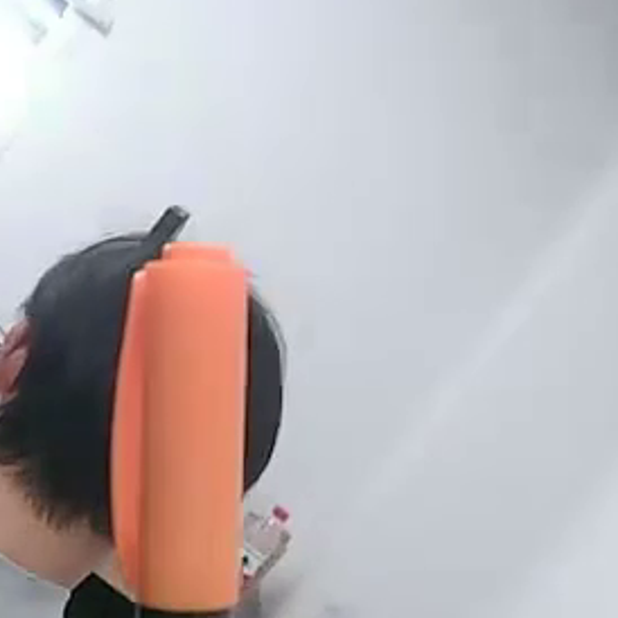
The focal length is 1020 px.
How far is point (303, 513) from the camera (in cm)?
202.8
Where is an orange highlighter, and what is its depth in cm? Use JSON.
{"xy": [186, 334], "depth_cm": 11.4}
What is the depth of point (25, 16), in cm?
196.4
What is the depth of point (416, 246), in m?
2.013
